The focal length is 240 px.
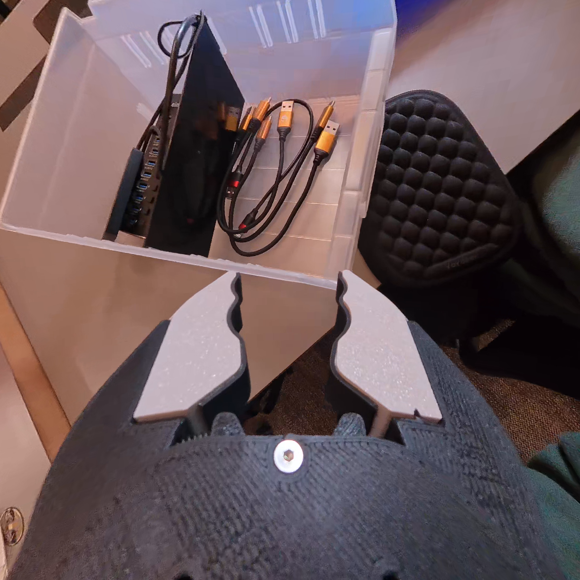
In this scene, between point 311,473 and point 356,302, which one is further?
point 356,302

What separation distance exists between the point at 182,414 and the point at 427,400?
0.064m

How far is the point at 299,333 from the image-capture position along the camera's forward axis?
0.239 metres

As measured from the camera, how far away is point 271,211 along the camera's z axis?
0.844ft

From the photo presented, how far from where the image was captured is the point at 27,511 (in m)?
0.250

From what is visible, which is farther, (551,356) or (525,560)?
(551,356)

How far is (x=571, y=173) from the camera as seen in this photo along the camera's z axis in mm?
208

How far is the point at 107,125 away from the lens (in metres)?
0.259

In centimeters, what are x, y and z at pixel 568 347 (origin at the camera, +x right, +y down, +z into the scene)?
(30.5, 6.3, 26.6)

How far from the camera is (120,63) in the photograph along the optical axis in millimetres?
251

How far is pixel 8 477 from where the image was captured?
26.1cm

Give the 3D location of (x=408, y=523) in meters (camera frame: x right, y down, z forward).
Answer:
(0.020, 0.040, 0.041)

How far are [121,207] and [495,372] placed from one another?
54.5 centimetres

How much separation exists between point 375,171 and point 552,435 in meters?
1.085

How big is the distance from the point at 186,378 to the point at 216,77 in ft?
0.851

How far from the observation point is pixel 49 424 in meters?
0.272

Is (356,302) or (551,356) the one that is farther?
(551,356)
